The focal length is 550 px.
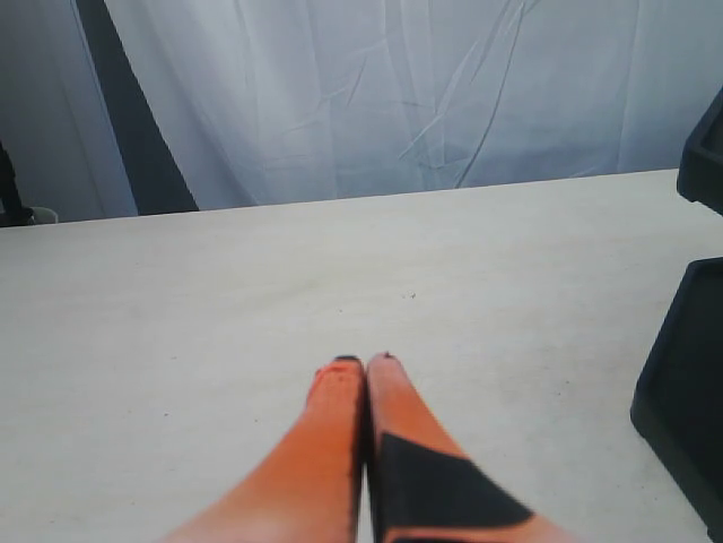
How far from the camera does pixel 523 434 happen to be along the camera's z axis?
359mm

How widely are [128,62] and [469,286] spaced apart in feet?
1.76

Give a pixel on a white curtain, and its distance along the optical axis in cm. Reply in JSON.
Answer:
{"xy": [395, 91], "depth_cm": 73.1}

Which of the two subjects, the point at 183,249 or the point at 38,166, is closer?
the point at 183,249

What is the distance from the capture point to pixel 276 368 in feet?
1.42

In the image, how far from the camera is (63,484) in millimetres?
351

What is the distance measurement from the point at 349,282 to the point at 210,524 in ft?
1.55

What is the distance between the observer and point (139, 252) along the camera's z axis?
61.9 cm

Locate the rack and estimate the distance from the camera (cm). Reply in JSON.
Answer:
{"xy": [684, 385], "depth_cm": 34.3}

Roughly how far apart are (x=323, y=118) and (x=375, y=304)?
0.34 metres

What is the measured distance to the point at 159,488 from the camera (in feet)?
1.13

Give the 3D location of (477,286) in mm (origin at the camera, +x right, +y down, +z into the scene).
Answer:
(108, 37, 510)

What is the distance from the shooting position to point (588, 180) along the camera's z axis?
70.2cm

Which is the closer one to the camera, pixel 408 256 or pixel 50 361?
pixel 50 361

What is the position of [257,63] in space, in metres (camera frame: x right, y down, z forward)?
(-0.130, -0.231, 0.709)

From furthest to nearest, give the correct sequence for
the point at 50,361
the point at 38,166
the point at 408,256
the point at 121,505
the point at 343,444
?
the point at 38,166, the point at 408,256, the point at 50,361, the point at 121,505, the point at 343,444

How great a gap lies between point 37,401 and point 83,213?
19.57 inches

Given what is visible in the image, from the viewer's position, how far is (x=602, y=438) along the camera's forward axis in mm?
350

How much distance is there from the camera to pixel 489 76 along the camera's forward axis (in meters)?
0.73
